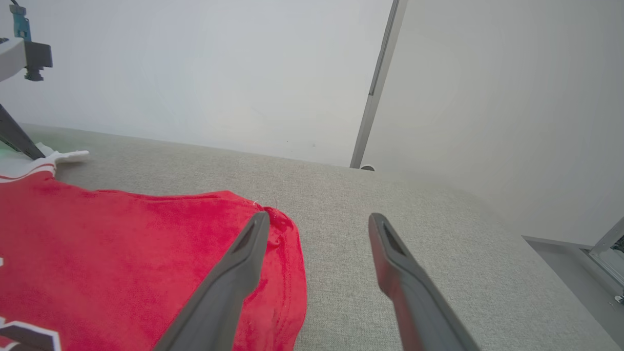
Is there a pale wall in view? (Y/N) Y
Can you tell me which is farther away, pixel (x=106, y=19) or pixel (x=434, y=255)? Pixel (x=106, y=19), it's more distant.
